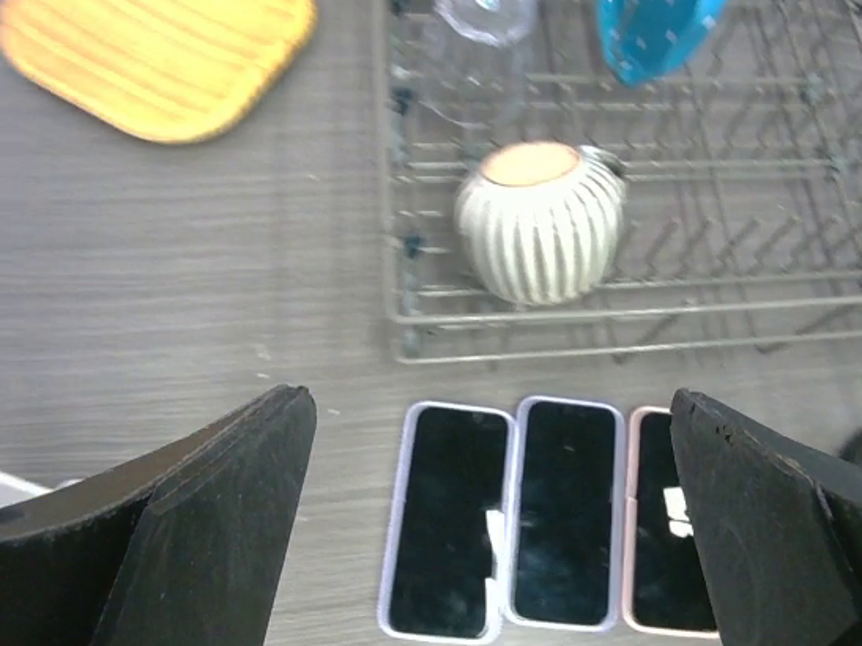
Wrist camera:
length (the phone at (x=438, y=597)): 15 cm
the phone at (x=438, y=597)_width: 8 cm
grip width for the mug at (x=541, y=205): 10 cm
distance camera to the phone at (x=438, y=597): 39 cm
